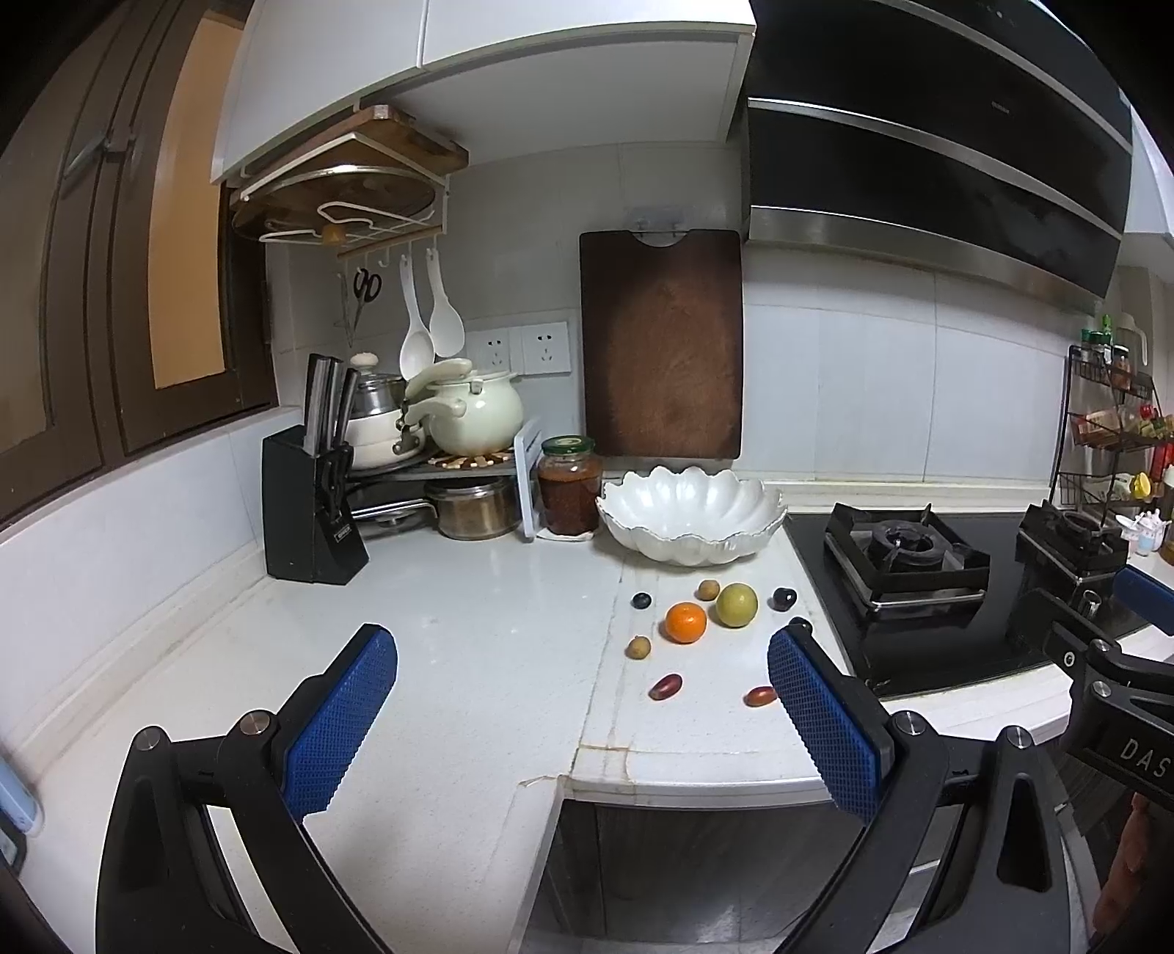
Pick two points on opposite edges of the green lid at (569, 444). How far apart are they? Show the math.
Physical span ~ 8.1 cm
Opposite edges: (541, 446), (594, 443)
Span in pixels = sqrt((594 - 541)**2 + (446 - 443)**2) = 53 px
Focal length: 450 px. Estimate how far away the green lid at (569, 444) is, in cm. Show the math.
Distance from the camera = focal length * physical span / span in pixels = 450 * 8.1 / 53 = 68.8 cm
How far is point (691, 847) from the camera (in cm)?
33.9
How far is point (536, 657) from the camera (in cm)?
44.8
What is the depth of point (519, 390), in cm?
80.6
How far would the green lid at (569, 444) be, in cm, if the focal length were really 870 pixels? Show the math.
Distance from the camera = focal length * physical span / span in pixels = 870 * 8.1 / 53 = 133.0 cm
